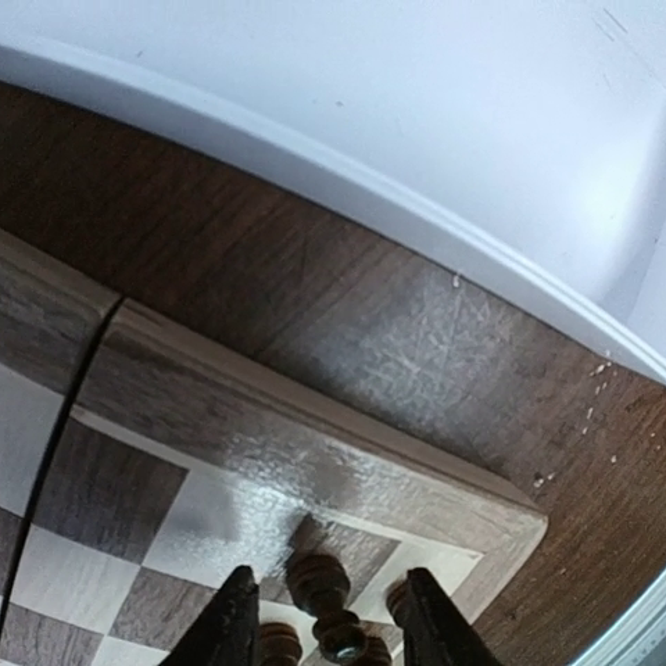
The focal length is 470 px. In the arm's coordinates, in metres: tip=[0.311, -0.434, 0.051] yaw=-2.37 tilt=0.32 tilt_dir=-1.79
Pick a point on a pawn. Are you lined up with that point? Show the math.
Pawn: at (319, 586)
Going straight down, the gripper lands at: (314, 544)
Error right in the picture: about -0.001 m
Error up in the picture: about -0.008 m
Picture right, in the arm's axes = (cos(yaw), sin(yaw)) = (cos(-2.37), sin(-2.37)) = (-0.717, -0.697)
Picture up, in the arm's axes = (-sin(yaw), cos(yaw)) = (0.697, -0.717)
Move = error right * picture right + error up * picture up = -0.001 * (-0.717, -0.697) + (-0.008) * (0.697, -0.717) = (-0.005, 0.006) m
Goal = tip + move = (0.311, -0.434) + (-0.005, 0.006) = (0.306, -0.428) m
Distance to move = sqrt((-0.005)^2 + 0.006^2) = 0.008 m
Lined up (within 0.02 m)? 0.008 < 0.02, so yes
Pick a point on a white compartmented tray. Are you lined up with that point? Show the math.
White compartmented tray: at (559, 149)
Going straight down, the gripper lands at: (314, 544)
Error right in the picture: about 0.080 m
Error up in the picture: about 0.102 m
Picture right, in the arm's axes = (cos(yaw), sin(yaw)) = (cos(-2.37), sin(-2.37)) = (-0.717, -0.697)
Picture up, in the arm's axes = (-sin(yaw), cos(yaw)) = (0.697, -0.717)
Move = error right * picture right + error up * picture up = 0.080 * (-0.717, -0.697) + 0.102 * (0.697, -0.717) = (0.014, -0.129) m
Goal = tip + move = (0.311, -0.434) + (0.014, -0.129) = (0.325, -0.563) m
Distance to move = sqrt(0.014^2 + (-0.129)^2) = 0.130 m
Lined up (within 0.02 m)? 0.130 >= 0.02, so no
